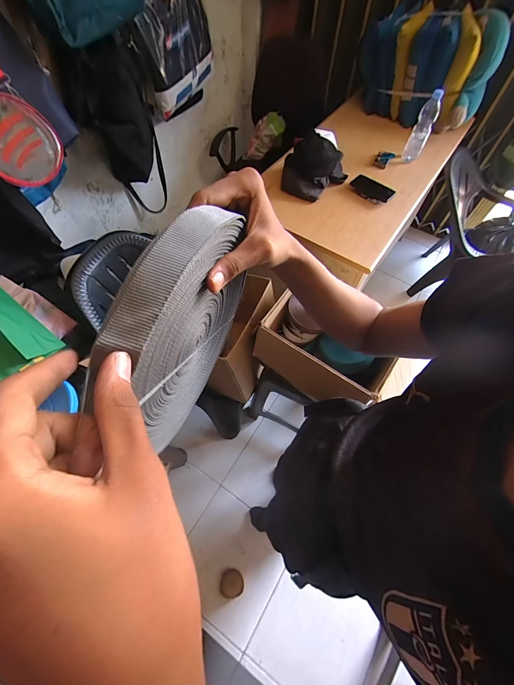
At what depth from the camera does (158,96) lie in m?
1.132

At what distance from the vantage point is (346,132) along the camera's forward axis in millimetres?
1289

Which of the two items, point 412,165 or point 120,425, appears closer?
point 120,425

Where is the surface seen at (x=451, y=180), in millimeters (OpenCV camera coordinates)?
(1075, -894, 1626)

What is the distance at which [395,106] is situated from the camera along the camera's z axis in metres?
1.361

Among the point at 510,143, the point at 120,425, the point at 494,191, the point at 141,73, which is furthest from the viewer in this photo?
the point at 494,191

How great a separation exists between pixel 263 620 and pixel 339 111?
218.6 centimetres

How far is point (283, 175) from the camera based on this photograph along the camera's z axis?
1106 millimetres

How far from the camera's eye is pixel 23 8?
71.4cm

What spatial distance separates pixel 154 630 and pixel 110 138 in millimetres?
1262

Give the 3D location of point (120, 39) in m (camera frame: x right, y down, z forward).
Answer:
(-0.429, -0.956, 0.928)

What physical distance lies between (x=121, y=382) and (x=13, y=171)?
1.037m

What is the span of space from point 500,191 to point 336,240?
137.6cm

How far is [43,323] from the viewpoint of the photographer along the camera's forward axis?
3.297 ft

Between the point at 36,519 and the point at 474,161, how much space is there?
2.182m

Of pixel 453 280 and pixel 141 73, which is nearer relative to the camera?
pixel 141 73

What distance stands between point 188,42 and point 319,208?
80.1 centimetres

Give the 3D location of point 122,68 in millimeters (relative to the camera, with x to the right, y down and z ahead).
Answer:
(-423, -863, 926)

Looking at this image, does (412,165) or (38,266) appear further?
(412,165)

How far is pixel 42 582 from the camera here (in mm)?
77

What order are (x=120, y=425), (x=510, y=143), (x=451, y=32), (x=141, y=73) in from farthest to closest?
(x=510, y=143), (x=451, y=32), (x=141, y=73), (x=120, y=425)

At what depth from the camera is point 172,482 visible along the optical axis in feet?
4.444

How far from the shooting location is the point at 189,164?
1.514m
